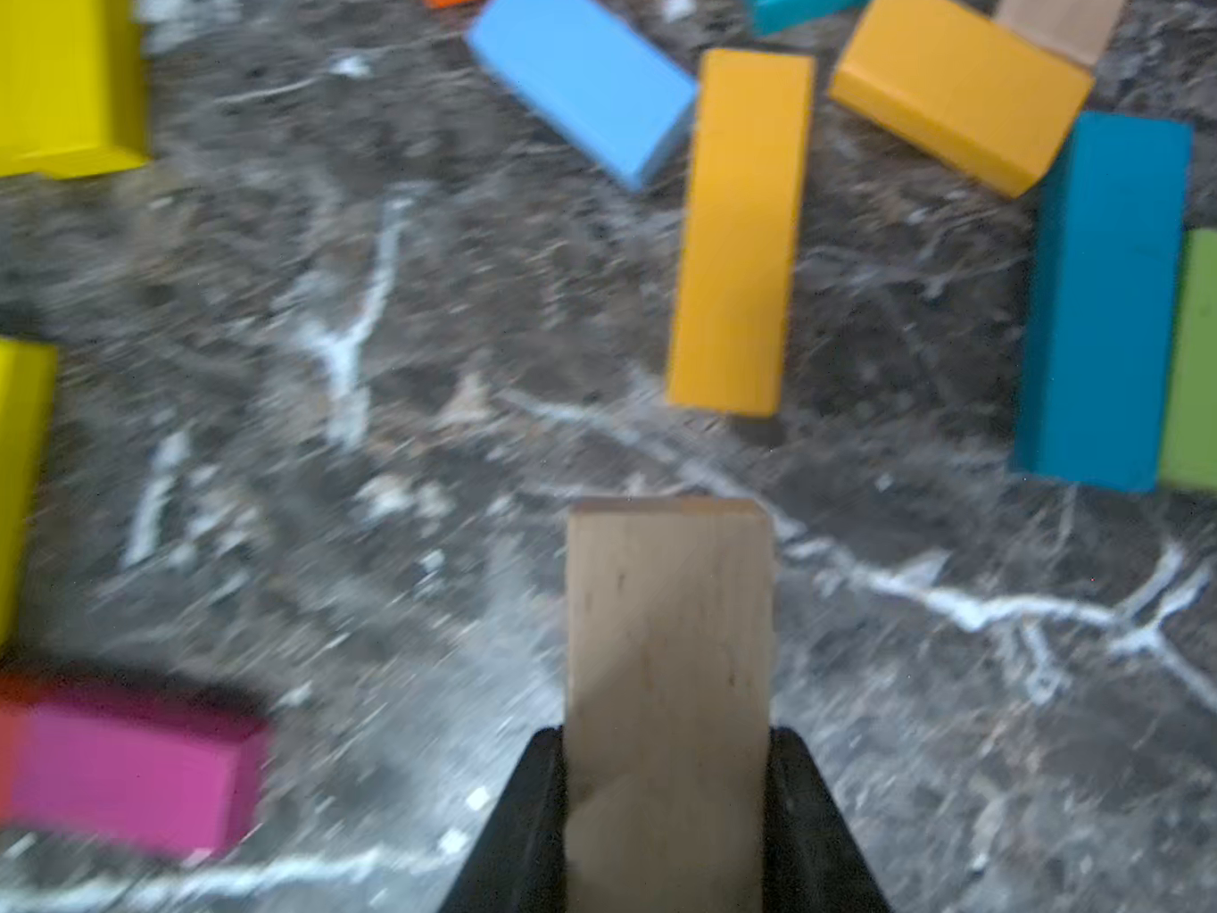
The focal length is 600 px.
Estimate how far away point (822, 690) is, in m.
0.17
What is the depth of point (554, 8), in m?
0.17
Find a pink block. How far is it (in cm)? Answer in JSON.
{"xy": [142, 772], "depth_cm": 16.2}
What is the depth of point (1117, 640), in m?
0.17
